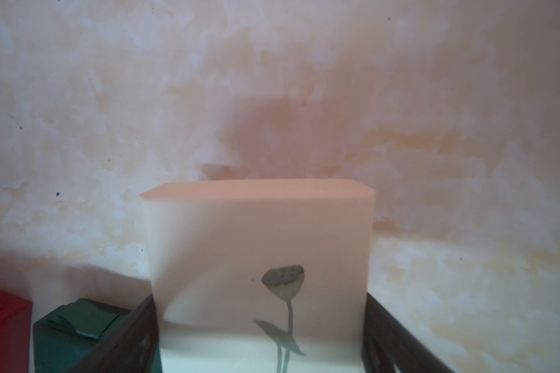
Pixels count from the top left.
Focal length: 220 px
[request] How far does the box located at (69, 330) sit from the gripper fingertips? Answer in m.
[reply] 0.135 metres
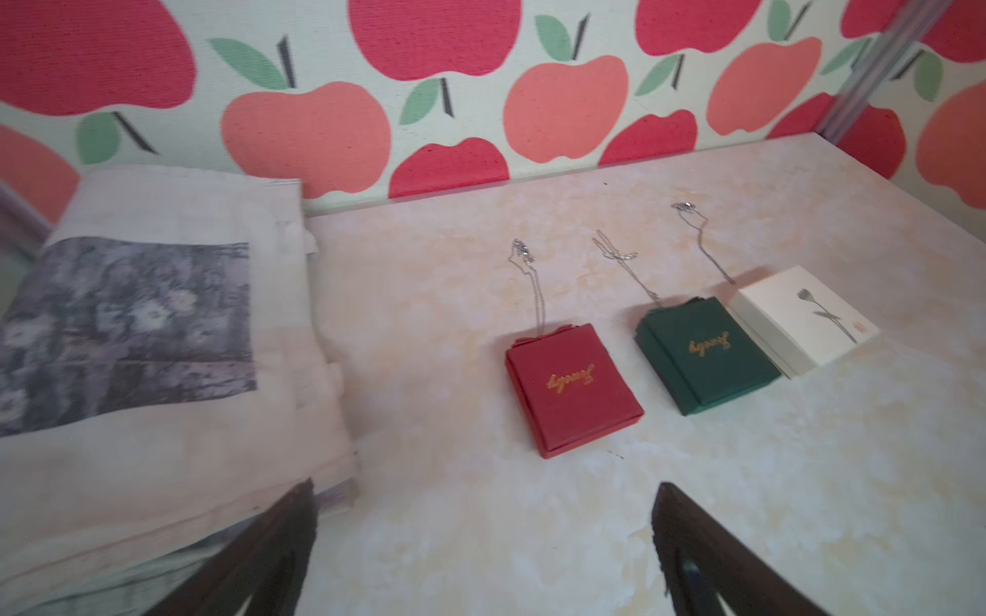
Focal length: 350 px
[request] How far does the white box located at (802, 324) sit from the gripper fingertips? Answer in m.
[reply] 0.375 metres
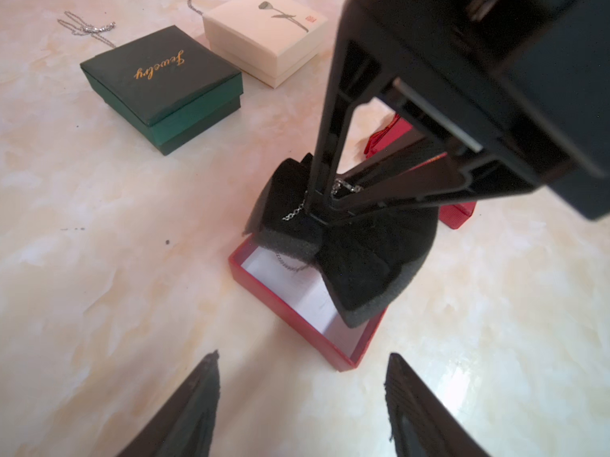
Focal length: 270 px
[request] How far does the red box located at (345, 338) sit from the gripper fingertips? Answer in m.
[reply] 0.068 metres
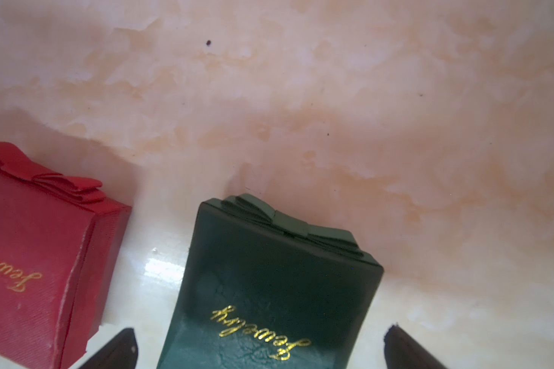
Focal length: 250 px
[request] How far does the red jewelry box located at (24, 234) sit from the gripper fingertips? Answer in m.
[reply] 0.119 metres
